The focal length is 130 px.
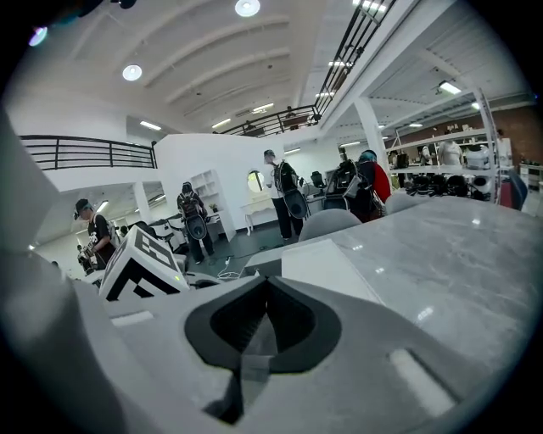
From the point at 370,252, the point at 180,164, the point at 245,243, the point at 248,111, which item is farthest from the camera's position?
the point at 248,111

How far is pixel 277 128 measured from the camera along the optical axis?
424.3cm

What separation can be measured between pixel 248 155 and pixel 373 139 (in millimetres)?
2919

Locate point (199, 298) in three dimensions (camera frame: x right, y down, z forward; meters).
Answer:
(-0.042, 0.050, 0.063)

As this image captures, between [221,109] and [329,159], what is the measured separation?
199.43 inches

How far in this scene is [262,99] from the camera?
4236 millimetres

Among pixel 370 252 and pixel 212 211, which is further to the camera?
pixel 212 211

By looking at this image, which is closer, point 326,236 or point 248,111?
point 326,236

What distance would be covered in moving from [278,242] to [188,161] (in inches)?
133.67

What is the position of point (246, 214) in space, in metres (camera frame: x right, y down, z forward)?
(-0.636, -0.004, 3.370)

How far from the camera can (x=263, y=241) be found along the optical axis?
2.661 m

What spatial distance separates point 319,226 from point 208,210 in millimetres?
3521

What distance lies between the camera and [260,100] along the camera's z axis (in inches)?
167.38

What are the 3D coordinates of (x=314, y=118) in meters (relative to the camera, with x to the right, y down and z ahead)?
(1.605, -3.543, 3.903)

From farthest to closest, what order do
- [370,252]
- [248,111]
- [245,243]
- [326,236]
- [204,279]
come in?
[248,111]
[245,243]
[326,236]
[370,252]
[204,279]

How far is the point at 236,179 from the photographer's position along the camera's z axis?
327.2cm

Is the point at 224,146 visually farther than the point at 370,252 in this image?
Yes

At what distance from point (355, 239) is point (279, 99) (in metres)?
6.187

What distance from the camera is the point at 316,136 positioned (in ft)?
13.479

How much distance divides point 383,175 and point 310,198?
2023 millimetres

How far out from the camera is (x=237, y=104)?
4.315 m

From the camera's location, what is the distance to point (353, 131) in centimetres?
399.9

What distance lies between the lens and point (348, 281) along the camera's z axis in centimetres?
17.9
